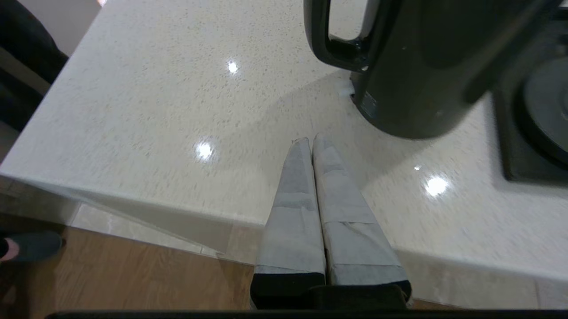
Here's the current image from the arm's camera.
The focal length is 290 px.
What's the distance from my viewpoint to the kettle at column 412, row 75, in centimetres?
25.4
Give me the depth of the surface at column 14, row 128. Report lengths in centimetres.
114.3
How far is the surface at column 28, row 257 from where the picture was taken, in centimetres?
116.0
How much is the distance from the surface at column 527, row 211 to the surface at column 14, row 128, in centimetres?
158.4
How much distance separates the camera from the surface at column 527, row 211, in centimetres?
28.8
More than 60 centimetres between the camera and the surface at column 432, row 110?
No
